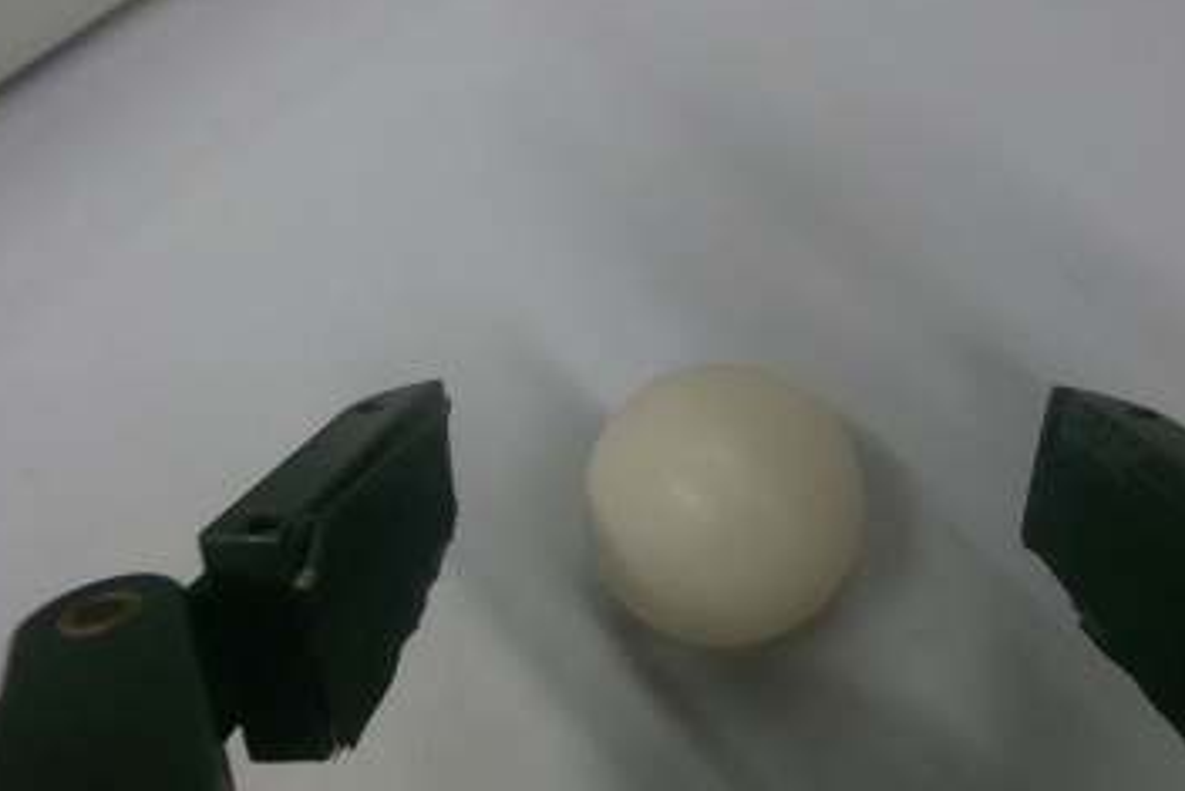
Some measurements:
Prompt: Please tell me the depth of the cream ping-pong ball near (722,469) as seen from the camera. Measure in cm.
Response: Estimated at 8.9 centimetres.

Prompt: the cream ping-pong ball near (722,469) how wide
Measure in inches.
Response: 1.4 inches

